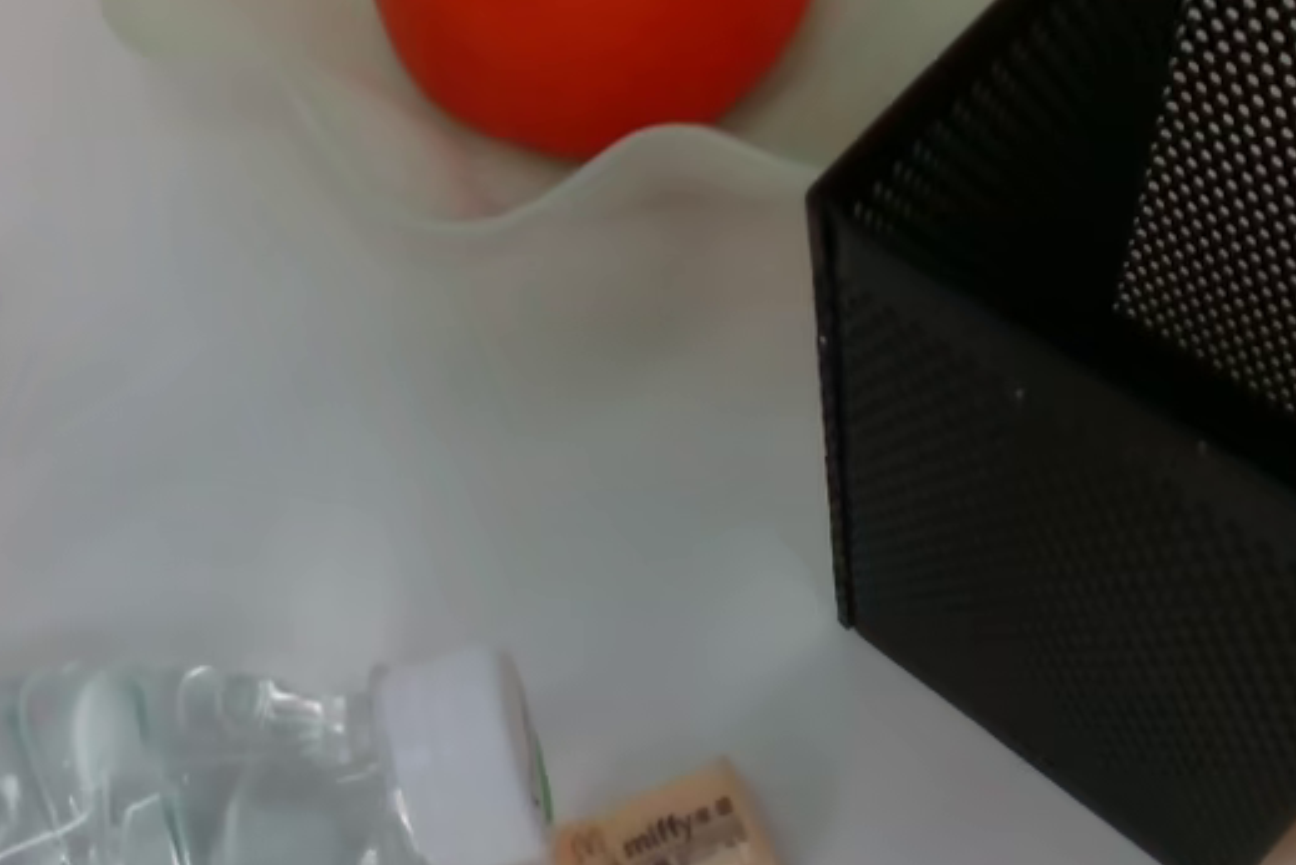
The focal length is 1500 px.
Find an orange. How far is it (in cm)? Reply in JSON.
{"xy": [562, 66], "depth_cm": 27.2}
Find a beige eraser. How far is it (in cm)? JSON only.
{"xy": [676, 863], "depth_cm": 22.9}
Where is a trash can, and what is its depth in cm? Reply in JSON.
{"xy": [1070, 245], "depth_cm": 22.0}
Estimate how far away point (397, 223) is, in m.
0.308
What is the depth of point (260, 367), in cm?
29.8
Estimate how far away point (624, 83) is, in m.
0.275
